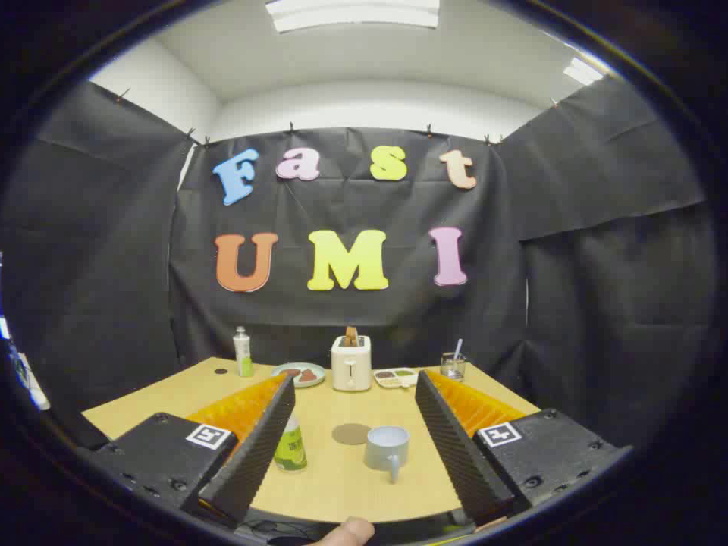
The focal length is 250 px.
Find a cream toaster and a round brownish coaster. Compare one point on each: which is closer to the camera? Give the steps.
Cream toaster: pixel (348, 357), depth ≈ 69.7 cm
Round brownish coaster: pixel (352, 431), depth ≈ 44.9 cm
Compare the depths: 44.9 < 69.7
Closer: round brownish coaster
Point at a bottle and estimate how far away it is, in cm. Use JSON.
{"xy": [240, 340], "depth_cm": 76.7}
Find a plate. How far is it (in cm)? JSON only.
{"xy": [301, 366], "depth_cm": 87.4}
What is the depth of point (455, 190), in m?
1.06
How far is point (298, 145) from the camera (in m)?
1.10
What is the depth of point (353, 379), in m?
0.69
